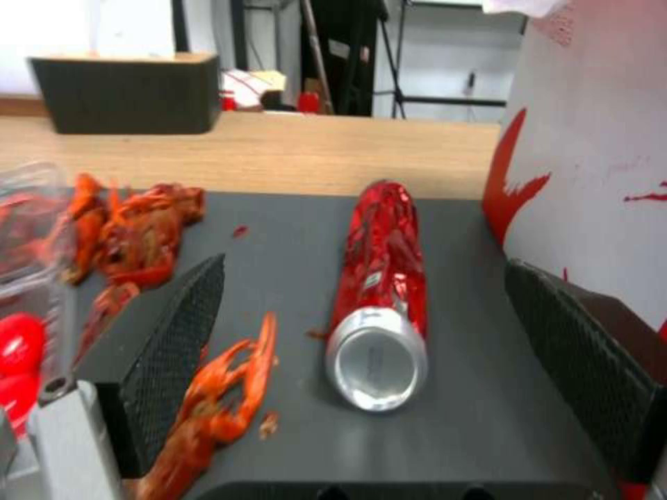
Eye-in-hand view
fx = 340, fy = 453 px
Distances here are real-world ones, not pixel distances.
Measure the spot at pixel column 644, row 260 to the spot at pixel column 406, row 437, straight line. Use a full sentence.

The distance of the spot at pixel column 644, row 260 from the spot at pixel column 406, row 437 is about 13.6 centimetres.

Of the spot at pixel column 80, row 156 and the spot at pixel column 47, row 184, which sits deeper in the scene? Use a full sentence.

Comparing how far the spot at pixel column 80, row 156 and the spot at pixel column 47, row 184 are from the camera, the farther is the spot at pixel column 80, row 156.

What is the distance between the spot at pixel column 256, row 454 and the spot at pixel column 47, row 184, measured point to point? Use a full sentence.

In the real scene, the spot at pixel column 256, row 454 and the spot at pixel column 47, row 184 are separated by 25.1 centimetres, point to point.

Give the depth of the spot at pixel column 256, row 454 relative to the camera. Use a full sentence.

The spot at pixel column 256, row 454 appears at a camera distance of 18.4 centimetres.

